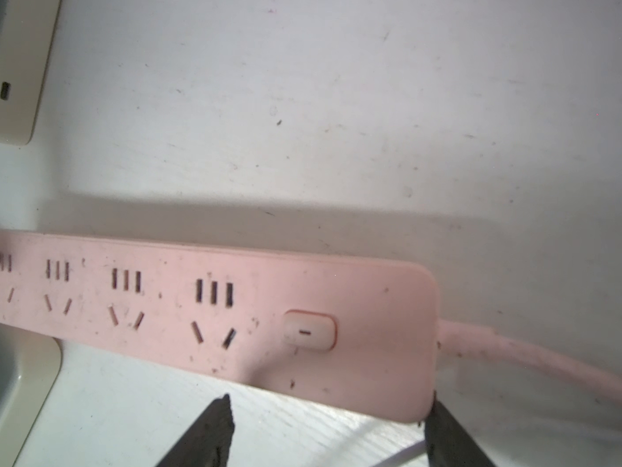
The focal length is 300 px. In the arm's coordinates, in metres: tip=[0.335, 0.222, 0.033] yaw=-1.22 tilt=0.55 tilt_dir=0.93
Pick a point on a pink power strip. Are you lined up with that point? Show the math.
Pink power strip: at (316, 328)
Going straight down, the gripper lands at: (343, 381)
Offset right in the picture ~ 0.000 m
Offset up in the picture ~ 0.028 m
Picture right, in the arm's axes = (cos(yaw), sin(yaw)) = (cos(-1.22), sin(-1.22)) = (0.344, -0.939)
Picture up, in the arm's axes = (-sin(yaw), cos(yaw)) = (0.939, 0.344)
Move = offset right * picture right + offset up * picture up = 0.000 * (0.344, -0.939) + 0.028 * (0.939, 0.344) = (0.026, 0.010) m
New position = tip + move = (0.335, 0.222) + (0.026, 0.010) = (0.361, 0.232) m
Distance to move = sqrt(0.026**2 + 0.010**2) = 0.028 m
Lined up (within 0.02 m)? 0.028 >= 0.02, so no
